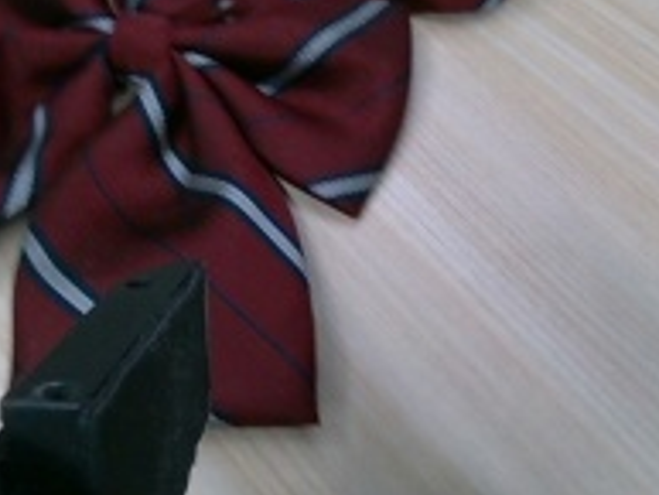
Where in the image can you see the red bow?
<114, 134>
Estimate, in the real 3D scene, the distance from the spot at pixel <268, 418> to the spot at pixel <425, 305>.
0.043 metres
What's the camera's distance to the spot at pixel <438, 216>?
0.175 metres
